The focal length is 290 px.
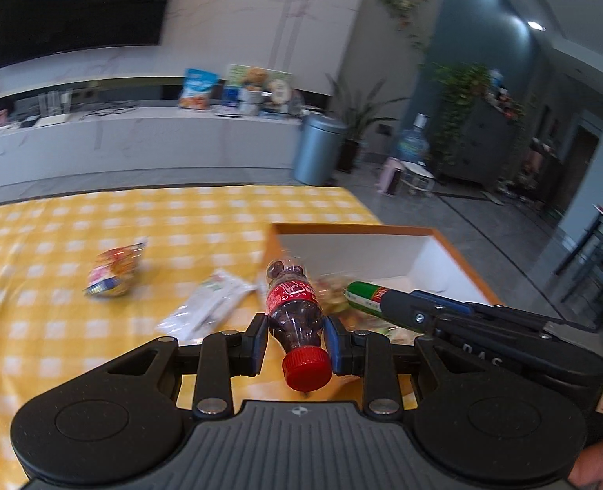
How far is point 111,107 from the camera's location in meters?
1.274

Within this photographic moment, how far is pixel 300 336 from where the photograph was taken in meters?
0.126

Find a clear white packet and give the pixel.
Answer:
[207,307]

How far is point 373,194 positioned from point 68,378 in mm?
1828

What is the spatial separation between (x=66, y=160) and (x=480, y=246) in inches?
100.24

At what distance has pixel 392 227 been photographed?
16.49 inches

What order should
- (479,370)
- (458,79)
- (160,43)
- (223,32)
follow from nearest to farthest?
(479,370), (160,43), (223,32), (458,79)

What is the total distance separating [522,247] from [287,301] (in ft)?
8.516

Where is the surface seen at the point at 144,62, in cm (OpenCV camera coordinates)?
(-86.9, -102.6, 121.8)

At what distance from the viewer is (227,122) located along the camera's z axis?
144.6 cm

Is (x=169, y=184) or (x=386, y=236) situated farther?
(x=169, y=184)

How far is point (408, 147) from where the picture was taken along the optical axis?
2118 millimetres

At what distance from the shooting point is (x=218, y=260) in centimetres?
43.4

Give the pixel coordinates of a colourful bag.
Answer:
(115,272)

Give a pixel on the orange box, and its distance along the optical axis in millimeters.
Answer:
(353, 227), 393 millimeters

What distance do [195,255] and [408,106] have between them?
228.4 cm

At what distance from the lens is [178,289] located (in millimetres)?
370

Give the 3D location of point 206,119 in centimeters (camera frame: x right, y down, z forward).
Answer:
(-49.8, -66.5, 138.7)

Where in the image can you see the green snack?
[366,295]

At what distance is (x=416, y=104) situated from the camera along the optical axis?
2.100 m

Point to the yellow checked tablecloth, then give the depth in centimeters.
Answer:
(102, 209), 45.3 centimeters

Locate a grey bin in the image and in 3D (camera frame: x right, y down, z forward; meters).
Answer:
[321,148], at (0.113, -0.535, 1.561)

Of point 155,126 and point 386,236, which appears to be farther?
point 155,126
